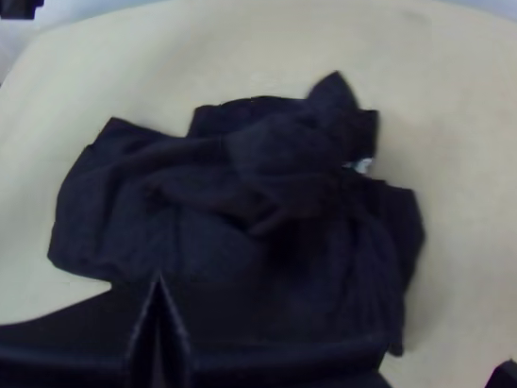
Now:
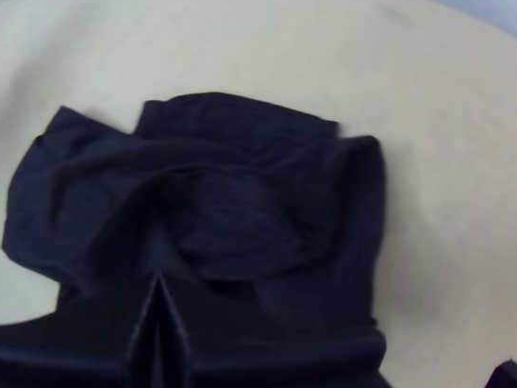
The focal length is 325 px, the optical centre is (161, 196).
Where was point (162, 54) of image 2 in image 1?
[207, 67]
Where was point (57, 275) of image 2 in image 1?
[109, 274]
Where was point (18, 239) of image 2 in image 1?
[68, 241]
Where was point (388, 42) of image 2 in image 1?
[410, 39]
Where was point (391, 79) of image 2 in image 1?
[418, 71]
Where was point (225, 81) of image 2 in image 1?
[269, 86]
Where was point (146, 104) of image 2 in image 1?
[197, 110]
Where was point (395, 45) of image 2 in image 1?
[417, 42]
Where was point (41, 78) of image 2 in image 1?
[86, 98]
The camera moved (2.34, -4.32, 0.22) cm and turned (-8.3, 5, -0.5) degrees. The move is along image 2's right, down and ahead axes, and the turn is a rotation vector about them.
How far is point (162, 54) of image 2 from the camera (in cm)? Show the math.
In image 1: (207, 67)
Lens distortion: too large to triangulate
Depth ≈ 32.0 cm
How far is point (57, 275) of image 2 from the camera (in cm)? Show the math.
In image 1: (109, 274)
Lens distortion: too large to triangulate
Depth ≈ 27.1 cm
